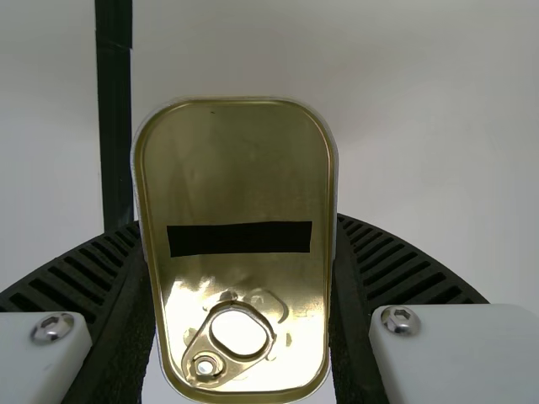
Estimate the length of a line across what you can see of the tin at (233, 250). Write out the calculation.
Real size ≈ 5.3 cm
Edges: (144, 250), (334, 250)
Apparent size = 334 − 144 = 190 px
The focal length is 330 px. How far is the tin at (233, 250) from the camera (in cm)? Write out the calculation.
Depth = focal length × real size / apparent size = 330 × 5.3 / 190 = 9.2 cm
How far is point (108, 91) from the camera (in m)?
0.184
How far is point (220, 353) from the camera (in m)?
0.098
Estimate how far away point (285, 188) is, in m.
0.090
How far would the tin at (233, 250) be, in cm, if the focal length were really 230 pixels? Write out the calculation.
Depth = focal length × real size / apparent size = 230 × 5.3 / 190 = 6.4 cm
